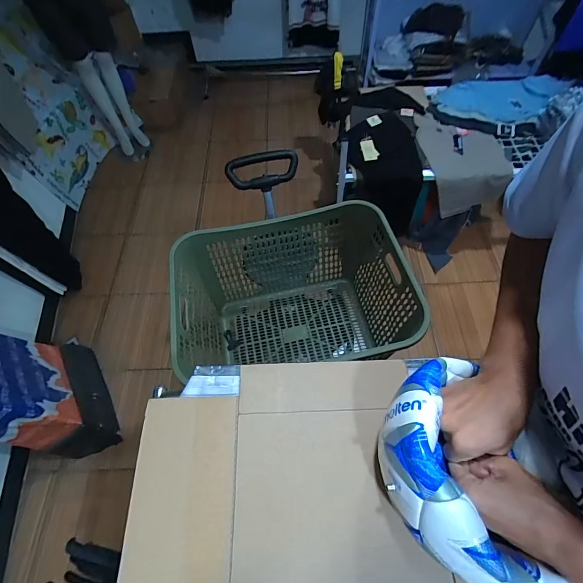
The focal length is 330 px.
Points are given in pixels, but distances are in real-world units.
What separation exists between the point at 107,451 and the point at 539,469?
1486 mm

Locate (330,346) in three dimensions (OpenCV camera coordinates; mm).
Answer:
(120, 169, 1019)

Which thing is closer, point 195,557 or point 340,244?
point 195,557

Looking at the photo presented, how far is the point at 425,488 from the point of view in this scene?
31.3 centimetres

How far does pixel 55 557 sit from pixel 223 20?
2880mm

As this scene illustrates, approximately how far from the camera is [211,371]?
50.5 centimetres

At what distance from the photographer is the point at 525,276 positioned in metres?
0.422

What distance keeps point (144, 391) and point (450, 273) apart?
158.0 cm

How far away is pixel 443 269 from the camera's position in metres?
1.739

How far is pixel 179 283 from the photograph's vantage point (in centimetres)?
81.4

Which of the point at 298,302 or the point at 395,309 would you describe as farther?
the point at 298,302

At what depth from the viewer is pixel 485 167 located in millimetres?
1401

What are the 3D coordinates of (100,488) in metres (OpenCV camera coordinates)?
(-0.750, 0.774, 1.311)

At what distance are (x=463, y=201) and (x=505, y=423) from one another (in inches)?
54.46

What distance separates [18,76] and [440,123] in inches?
82.27

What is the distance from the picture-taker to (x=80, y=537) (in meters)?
1.233

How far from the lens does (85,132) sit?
6.637 feet

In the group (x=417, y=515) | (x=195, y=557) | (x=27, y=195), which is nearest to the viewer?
(x=417, y=515)

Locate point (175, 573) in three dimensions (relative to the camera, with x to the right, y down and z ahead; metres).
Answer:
(-0.131, 0.319, 0.378)

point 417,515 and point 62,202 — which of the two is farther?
point 62,202

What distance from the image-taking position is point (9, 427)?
1070 mm

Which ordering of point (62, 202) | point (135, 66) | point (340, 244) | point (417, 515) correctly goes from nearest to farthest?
point (417, 515) < point (340, 244) < point (62, 202) < point (135, 66)

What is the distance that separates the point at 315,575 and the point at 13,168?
6.644 feet
